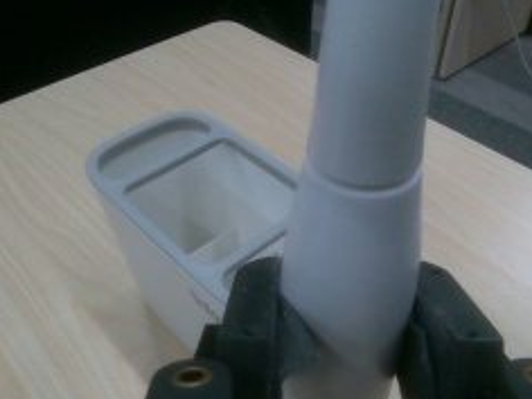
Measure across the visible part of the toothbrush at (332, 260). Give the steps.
Actual size ≈ 2.4 cm
Edges: (282, 257), (417, 267)
Size in the image = √((417 − 282)² + (267 − 257)²) = 135 px
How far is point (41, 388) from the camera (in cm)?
29.3
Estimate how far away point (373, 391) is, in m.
0.097
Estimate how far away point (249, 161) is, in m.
0.266
